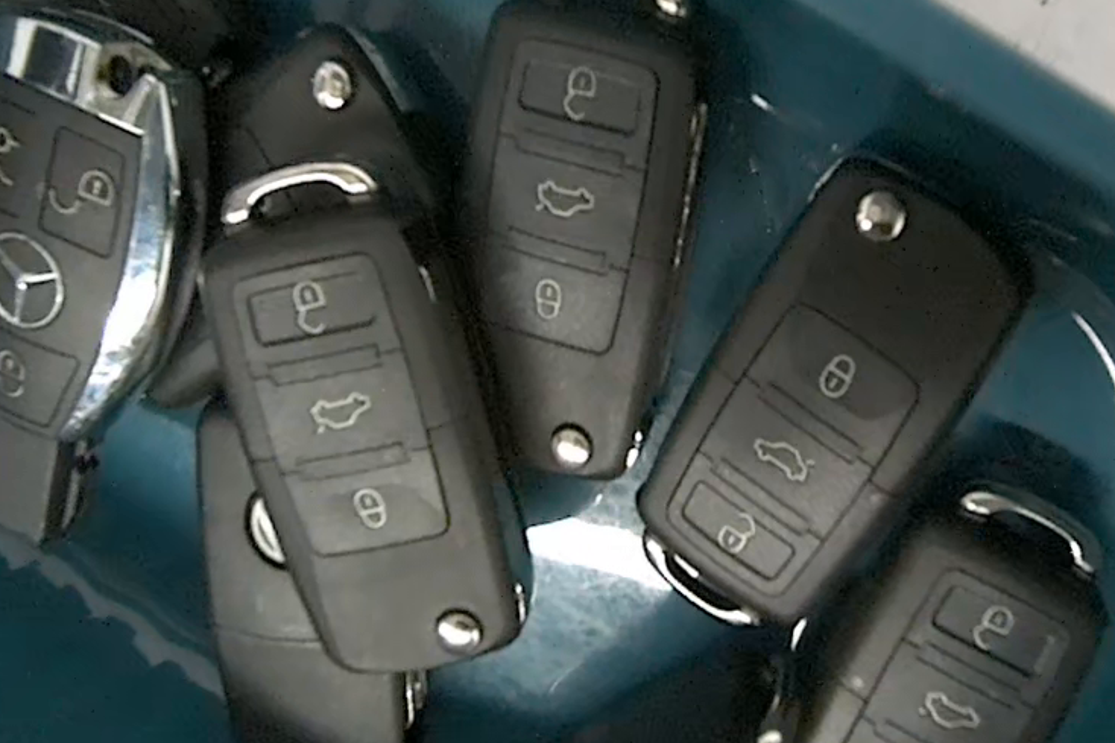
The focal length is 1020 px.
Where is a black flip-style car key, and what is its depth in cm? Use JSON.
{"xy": [584, 128], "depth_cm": 13.7}
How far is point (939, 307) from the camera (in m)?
0.134
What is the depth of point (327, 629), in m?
0.147
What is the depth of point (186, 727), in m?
0.165
